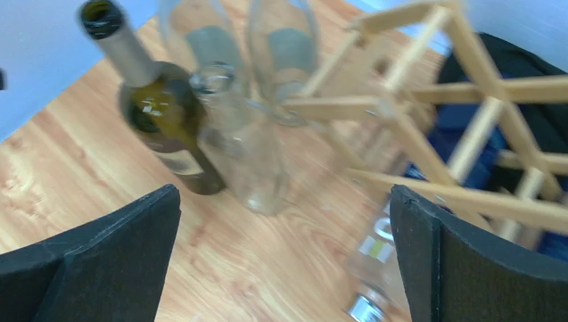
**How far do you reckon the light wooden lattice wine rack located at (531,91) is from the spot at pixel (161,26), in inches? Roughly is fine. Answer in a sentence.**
Measured point to point, the light wooden lattice wine rack located at (531,91) and the spot at pixel (161,26) are 14 inches apart.

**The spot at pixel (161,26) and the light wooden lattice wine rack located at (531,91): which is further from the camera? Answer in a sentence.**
Between the spot at pixel (161,26) and the light wooden lattice wine rack located at (531,91), the greater distance from the camera belongs to the spot at pixel (161,26).

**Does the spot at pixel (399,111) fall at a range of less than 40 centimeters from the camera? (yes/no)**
Yes

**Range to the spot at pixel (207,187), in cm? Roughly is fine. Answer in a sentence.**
The estimated depth of the spot at pixel (207,187) from the camera is 47 centimeters.

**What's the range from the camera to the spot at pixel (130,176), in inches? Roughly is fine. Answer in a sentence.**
From where the picture was taken, the spot at pixel (130,176) is about 21 inches away.

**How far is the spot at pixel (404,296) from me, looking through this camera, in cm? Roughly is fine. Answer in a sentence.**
The spot at pixel (404,296) sits 35 centimeters from the camera.

